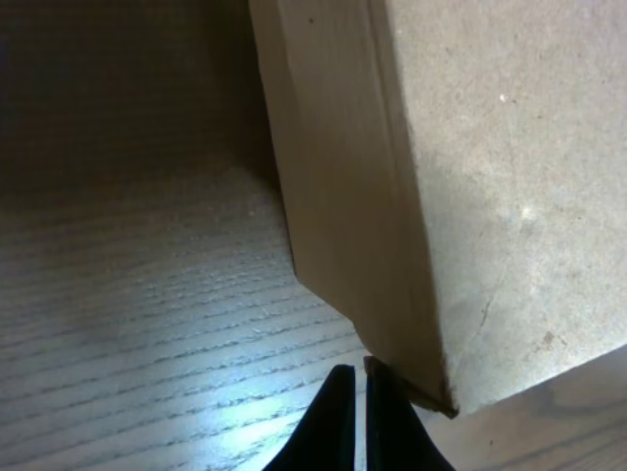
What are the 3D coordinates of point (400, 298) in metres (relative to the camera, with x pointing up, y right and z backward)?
(-0.012, 0.016, -0.078)

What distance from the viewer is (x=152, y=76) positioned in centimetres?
15.3

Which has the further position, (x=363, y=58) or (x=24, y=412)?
(x=24, y=412)

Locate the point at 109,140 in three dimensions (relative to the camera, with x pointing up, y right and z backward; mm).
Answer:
(32, -68, -151)

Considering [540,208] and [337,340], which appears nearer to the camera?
[540,208]

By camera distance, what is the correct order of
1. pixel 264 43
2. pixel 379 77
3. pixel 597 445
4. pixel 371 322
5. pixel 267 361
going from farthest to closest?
pixel 597 445
pixel 267 361
pixel 264 43
pixel 371 322
pixel 379 77

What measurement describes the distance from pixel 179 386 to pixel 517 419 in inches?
6.82

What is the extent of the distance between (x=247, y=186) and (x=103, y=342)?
74 millimetres

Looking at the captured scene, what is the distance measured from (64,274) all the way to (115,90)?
0.06 m

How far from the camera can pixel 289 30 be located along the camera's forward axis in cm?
11.1

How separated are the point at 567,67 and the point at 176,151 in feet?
0.41

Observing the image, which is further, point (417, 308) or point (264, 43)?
point (264, 43)

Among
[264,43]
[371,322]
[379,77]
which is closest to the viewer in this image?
[379,77]

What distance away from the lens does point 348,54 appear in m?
0.08

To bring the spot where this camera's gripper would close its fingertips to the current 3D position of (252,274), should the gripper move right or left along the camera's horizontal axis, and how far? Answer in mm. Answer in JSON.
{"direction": "left", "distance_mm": 32}

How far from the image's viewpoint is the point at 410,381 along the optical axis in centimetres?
8.0

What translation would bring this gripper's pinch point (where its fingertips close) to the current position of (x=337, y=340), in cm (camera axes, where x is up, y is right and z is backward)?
(-1.1, 0.1, -8.7)

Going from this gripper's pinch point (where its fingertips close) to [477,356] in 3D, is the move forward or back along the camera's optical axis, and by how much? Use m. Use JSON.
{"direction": "back", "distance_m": 0.025}

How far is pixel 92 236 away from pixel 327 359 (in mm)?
101

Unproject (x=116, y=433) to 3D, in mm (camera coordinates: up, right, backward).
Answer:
(-71, -70, -160)

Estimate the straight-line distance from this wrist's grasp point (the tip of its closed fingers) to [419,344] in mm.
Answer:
27

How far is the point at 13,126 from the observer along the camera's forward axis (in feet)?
0.47

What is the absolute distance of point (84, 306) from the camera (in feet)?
0.50

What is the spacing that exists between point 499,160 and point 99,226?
133 mm

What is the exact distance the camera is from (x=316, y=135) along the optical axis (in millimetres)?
106

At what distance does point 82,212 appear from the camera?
0.495 feet

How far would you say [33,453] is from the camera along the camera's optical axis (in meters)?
0.15
